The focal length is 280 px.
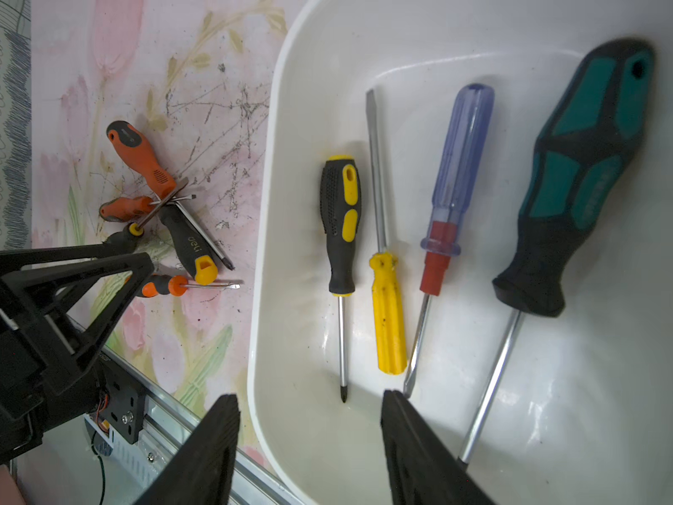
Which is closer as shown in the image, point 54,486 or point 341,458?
point 341,458

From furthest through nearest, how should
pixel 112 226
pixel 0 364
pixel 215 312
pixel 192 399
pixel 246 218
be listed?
pixel 112 226 > pixel 192 399 > pixel 215 312 > pixel 246 218 > pixel 0 364

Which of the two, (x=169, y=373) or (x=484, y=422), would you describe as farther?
(x=169, y=373)

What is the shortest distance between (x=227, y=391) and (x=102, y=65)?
15.34 inches

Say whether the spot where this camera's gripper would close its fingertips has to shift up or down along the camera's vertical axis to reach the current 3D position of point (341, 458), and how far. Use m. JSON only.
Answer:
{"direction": "down", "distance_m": 0.067}

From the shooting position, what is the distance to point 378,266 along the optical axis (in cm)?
17.6

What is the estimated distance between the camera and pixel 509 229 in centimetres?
16.2

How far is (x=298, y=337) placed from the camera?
195mm

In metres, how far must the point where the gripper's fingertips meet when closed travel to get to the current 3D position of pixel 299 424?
0.10

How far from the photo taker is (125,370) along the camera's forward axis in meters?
0.34

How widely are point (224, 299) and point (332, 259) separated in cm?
13.0

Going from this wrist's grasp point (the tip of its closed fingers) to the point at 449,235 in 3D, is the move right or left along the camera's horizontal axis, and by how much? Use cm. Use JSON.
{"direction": "right", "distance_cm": 7.0}

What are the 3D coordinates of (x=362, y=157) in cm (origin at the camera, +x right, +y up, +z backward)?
(1.6, 5.9, -19.0)

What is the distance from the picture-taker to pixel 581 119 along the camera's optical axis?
12.4 centimetres

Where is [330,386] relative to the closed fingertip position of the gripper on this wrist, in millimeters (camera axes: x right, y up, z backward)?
(4, -43, -115)

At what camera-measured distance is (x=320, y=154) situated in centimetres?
18.0

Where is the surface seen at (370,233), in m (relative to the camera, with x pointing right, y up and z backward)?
(0.022, 0.012, -0.193)

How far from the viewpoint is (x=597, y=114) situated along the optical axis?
121 mm

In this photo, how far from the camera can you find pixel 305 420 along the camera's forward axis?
0.18 m

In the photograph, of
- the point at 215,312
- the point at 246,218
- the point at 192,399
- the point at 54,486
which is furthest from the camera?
the point at 54,486

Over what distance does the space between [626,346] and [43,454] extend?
0.77 meters

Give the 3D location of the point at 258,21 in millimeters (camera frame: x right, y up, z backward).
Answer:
(-64, 174, -220)

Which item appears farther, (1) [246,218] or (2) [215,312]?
(2) [215,312]

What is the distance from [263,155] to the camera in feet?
0.75

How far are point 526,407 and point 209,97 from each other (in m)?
0.32

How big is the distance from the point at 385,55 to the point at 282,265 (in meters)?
0.13

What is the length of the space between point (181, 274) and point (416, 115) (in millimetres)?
254
